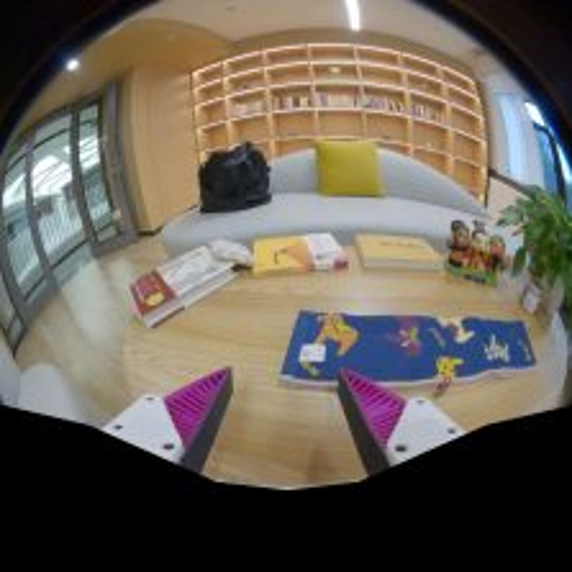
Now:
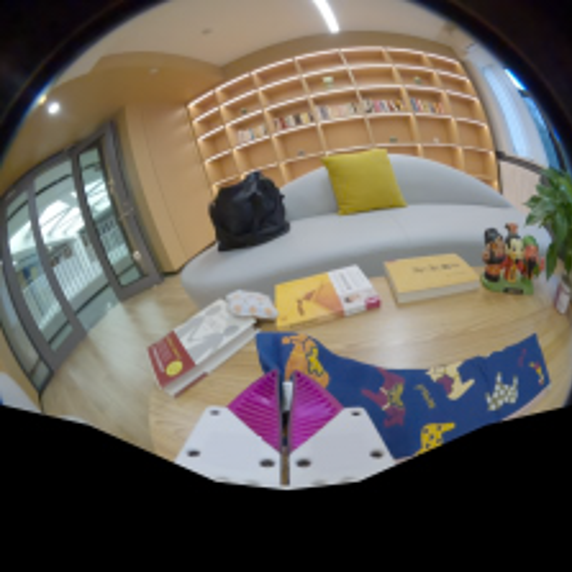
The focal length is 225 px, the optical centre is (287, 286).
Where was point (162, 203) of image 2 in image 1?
[150, 164]
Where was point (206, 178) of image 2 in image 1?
[196, 144]
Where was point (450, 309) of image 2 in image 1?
[410, 279]
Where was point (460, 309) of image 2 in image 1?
[420, 280]
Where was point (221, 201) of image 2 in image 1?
[211, 164]
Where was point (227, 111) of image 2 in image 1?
[229, 84]
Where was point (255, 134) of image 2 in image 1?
[252, 109]
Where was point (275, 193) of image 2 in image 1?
[263, 165]
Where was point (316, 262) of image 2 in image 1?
[292, 232]
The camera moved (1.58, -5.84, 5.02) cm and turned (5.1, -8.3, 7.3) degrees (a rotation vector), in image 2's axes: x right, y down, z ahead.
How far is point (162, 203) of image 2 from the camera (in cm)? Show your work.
Match in image 1: (150, 164)
Lens distortion: too large to triangulate
Estimated depth ≈ 200.1 cm
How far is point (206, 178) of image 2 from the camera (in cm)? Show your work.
Match in image 1: (196, 144)
Lens distortion: too large to triangulate
Estimated depth ≈ 254.8 cm
